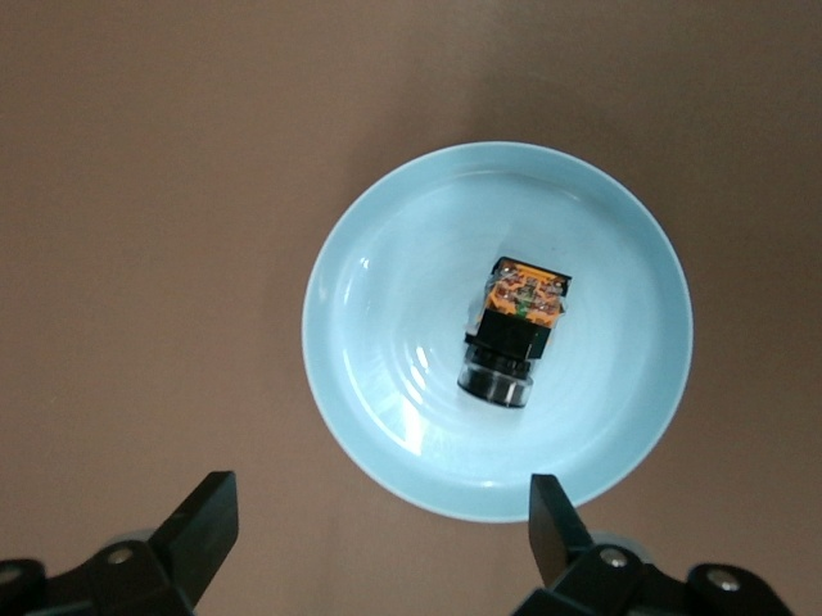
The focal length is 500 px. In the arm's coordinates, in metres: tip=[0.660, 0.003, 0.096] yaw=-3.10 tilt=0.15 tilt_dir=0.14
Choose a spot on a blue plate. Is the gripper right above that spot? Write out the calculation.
Blue plate: at (403, 263)
Where the gripper would land: (422, 413)
Gap right in the picture ~ -0.008 m
Gap up in the picture ~ 0.078 m
Picture right, in the arm's axes = (cos(yaw), sin(yaw)) = (cos(-3.10), sin(-3.10)) = (-0.999, -0.042)
Picture up, in the arm's axes = (-sin(yaw), cos(yaw)) = (0.042, -0.999)
Move = gap right * picture right + gap up * picture up = -0.008 * (-0.999, -0.042) + 0.078 * (0.042, -0.999) = (0.011, -0.078) m
Target = tip + move = (0.660, 0.003) + (0.011, -0.078) = (0.671, -0.075) m
Length of the move = sqrt(0.011**2 + (-0.078)**2) = 0.079 m
Lined up (within 0.02 m)? 0.079 >= 0.02, so no
